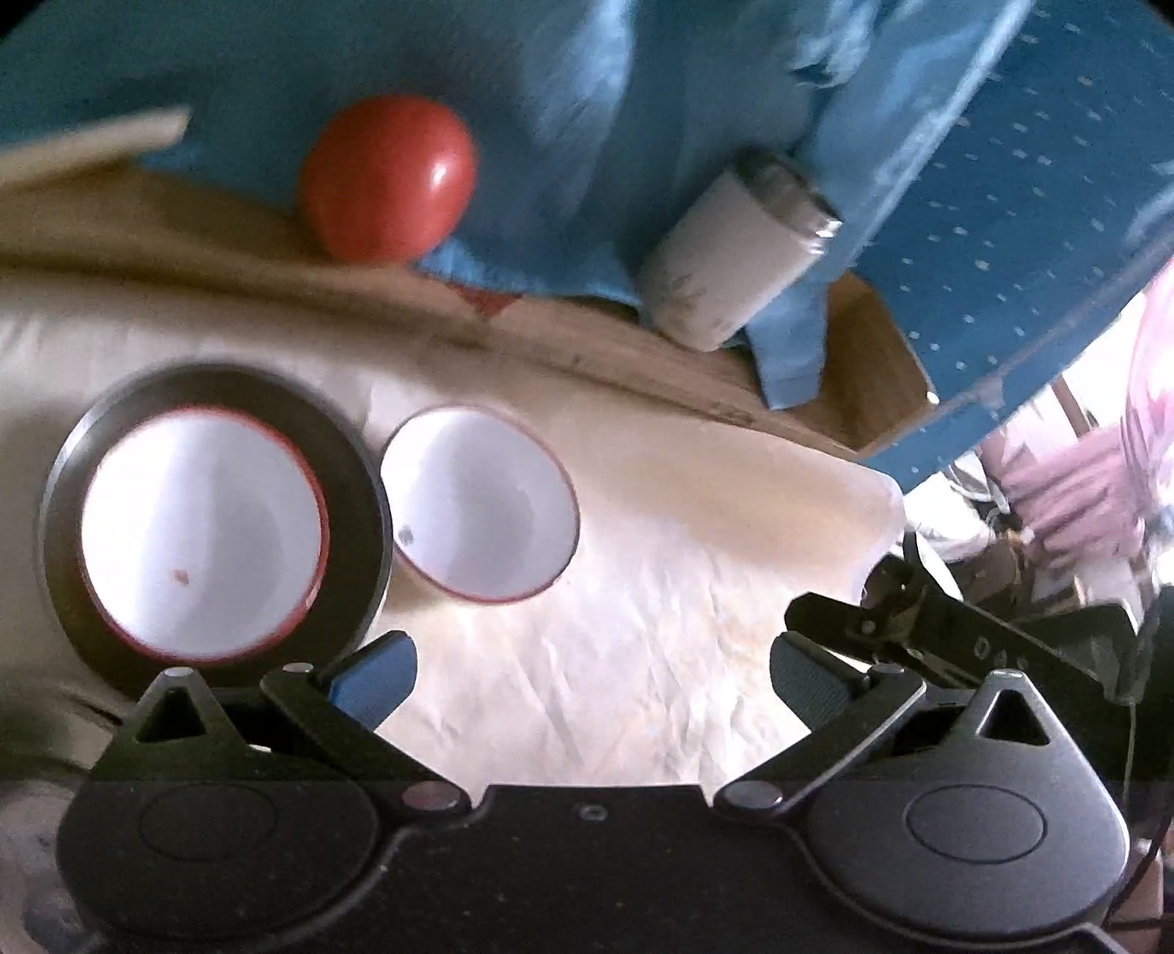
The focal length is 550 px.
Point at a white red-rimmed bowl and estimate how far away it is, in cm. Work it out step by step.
Location: (483, 501)
Endpoints: (463, 406), (502, 603)
Size in the image = √((502 - 463)² + (603 - 406)²) = 201 px
Physical size ≈ 8.7 cm
Depth = focal length × physical size / size in the image = 550 × 8.7 / 201 = 23.8 cm
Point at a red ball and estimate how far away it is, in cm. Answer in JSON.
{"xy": [389, 173], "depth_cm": 15.6}
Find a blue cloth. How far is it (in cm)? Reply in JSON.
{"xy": [601, 111], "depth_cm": 20.0}
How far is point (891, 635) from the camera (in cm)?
16.1
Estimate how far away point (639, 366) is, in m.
0.265
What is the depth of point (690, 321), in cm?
27.4
